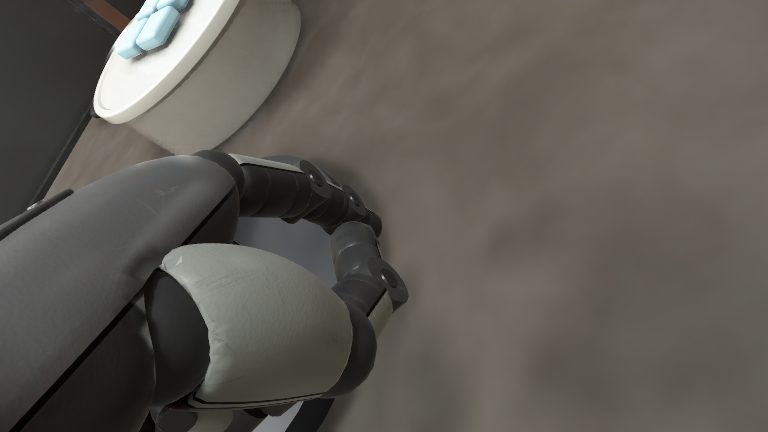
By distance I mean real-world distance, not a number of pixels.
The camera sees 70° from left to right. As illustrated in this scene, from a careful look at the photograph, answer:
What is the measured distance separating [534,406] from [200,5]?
1.026 feet

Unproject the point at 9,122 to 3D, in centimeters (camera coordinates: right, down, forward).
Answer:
(-185.0, -46.2, 273.5)

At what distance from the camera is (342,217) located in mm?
166

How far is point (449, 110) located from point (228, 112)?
169 millimetres

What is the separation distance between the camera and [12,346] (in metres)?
0.05

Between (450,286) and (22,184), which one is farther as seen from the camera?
(22,184)

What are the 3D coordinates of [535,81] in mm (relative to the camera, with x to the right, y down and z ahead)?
(62, -55, 226)

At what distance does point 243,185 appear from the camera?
0.395 feet

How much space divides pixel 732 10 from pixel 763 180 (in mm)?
68

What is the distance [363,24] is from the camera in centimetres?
33.4

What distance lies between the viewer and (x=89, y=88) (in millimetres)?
3018

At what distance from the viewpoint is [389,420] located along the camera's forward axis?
0.626ft

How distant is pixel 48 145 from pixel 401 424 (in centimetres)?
322.3

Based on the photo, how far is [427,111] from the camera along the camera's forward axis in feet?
0.85

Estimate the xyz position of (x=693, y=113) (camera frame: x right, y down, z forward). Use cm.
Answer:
(9.9, -3.3, 17.7)

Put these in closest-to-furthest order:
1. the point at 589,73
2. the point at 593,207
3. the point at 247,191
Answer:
the point at 247,191 → the point at 593,207 → the point at 589,73

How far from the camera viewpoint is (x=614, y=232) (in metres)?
0.17

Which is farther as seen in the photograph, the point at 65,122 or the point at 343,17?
the point at 65,122

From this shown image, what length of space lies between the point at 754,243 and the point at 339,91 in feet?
0.73

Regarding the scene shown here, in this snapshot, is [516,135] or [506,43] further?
[506,43]

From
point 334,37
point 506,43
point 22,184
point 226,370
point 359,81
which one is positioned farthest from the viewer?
point 22,184

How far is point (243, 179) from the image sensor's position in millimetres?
120
